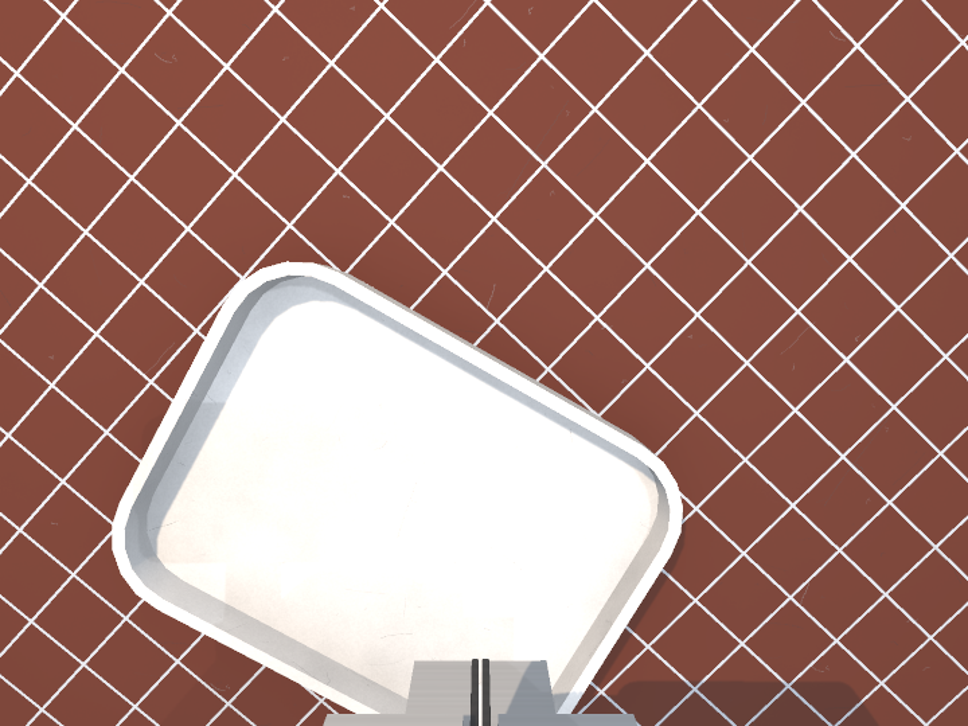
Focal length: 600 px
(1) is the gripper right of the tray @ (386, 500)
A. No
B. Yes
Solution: B.
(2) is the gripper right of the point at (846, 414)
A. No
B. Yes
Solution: A.
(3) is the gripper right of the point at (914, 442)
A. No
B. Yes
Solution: A.
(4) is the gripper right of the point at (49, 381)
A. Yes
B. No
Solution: A.
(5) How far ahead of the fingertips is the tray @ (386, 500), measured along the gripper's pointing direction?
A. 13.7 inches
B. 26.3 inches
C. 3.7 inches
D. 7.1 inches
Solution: C.
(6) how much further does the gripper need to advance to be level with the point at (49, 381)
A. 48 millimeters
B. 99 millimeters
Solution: B.
